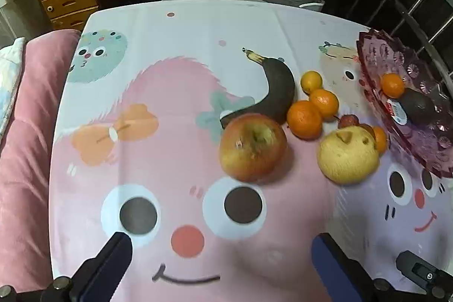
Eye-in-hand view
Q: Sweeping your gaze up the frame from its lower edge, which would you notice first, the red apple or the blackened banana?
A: the red apple
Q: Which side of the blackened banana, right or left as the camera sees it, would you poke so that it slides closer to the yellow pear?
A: left
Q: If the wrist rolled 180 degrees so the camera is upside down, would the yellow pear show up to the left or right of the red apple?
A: left
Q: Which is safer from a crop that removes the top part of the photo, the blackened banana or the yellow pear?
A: the yellow pear
